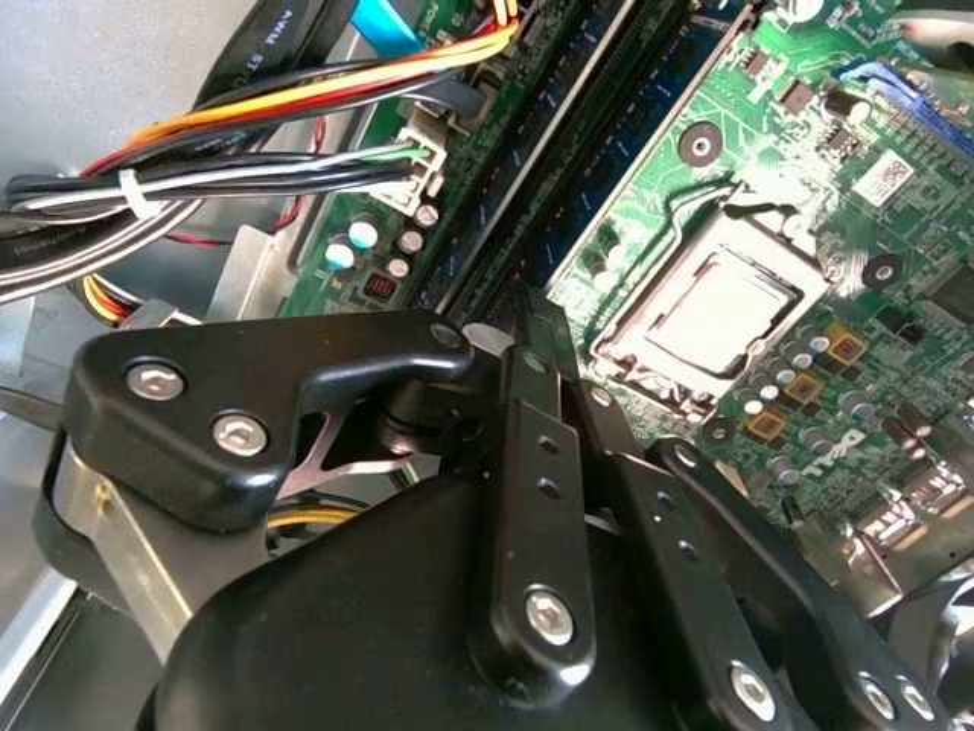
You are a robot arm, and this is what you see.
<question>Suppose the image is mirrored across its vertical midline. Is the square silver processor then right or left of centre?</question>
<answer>left</answer>
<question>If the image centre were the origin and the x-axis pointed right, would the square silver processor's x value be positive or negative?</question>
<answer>positive</answer>
